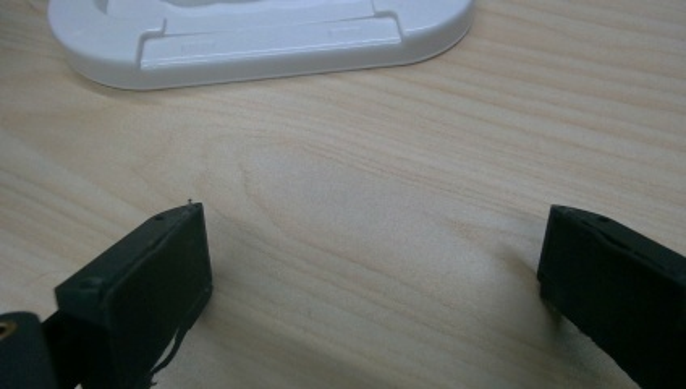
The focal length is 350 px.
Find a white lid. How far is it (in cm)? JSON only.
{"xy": [141, 44], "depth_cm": 12.4}
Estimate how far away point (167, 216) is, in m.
0.07
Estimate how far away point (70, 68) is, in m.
0.13
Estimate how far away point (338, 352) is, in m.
0.09
